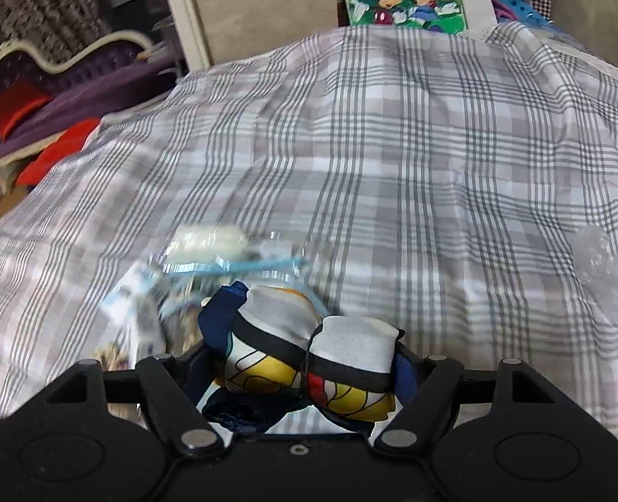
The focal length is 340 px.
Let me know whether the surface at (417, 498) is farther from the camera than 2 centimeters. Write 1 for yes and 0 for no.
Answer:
1
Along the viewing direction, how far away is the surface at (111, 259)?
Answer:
39.9 centimeters
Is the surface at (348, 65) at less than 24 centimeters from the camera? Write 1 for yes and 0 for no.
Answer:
0
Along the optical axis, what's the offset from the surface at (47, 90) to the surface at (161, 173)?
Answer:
-97.0 centimeters
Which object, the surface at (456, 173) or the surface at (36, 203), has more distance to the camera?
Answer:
the surface at (36, 203)
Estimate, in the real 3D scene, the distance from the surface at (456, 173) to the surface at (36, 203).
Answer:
76.1 centimeters
